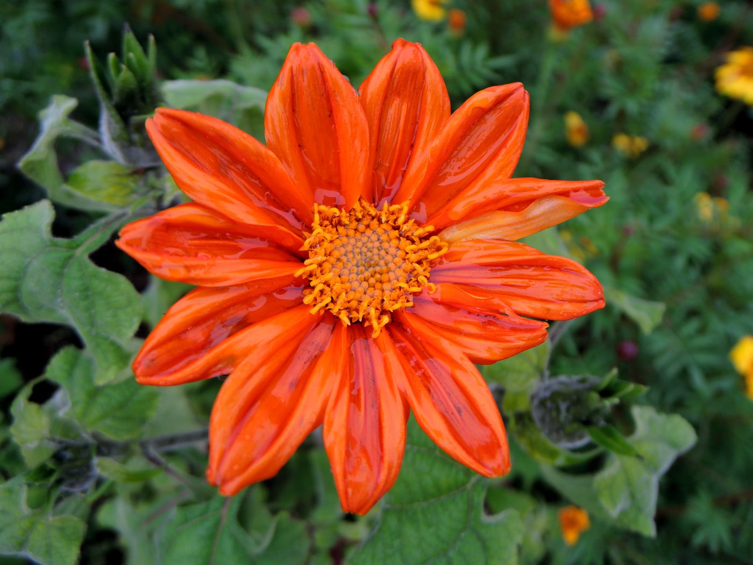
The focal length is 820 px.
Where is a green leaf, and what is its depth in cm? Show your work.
Location: (645, 471)
Opposite edges: (617, 523), (669, 415)
Apparent span = sqrt((669 - 617)**2 + (523 - 415)**2) = 120 px
Actual span ~ 2.3 cm
Distance = focal length * actual span / apparent span = 820 * 2.3 / 120 = 15.7 cm
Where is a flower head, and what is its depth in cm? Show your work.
Location: (355, 269)
Opposite edges: (208, 469), (528, 111)
Apparent span = sqrt((528 - 208)**2 + (469 - 111)**2) = 480 px
Actual span ~ 7.2 cm
Distance = focal length * actual span / apparent span = 820 * 7.2 / 480 = 12.3 cm
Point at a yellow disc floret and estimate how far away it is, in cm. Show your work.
Location: (367, 261)
Opposite edges: (296, 275), (444, 242)
Apparent span = sqrt((444 - 296)**2 + (275 - 242)**2) = 152 px
Actual span ~ 2.4 cm
Distance = focal length * actual span / apparent span = 820 * 2.4 / 152 = 12.9 cm
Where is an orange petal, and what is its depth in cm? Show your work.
Location: (366, 423)
Opposite edges: (361, 325), (361, 514)
Apparent span = 514 - 325 = 189 px
Actual span ~ 2.7 cm
Distance = focal length * actual span / apparent span = 820 * 2.7 / 189 = 11.7 cm
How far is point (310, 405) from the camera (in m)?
0.116
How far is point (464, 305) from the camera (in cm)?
12.9
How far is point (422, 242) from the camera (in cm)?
13.4
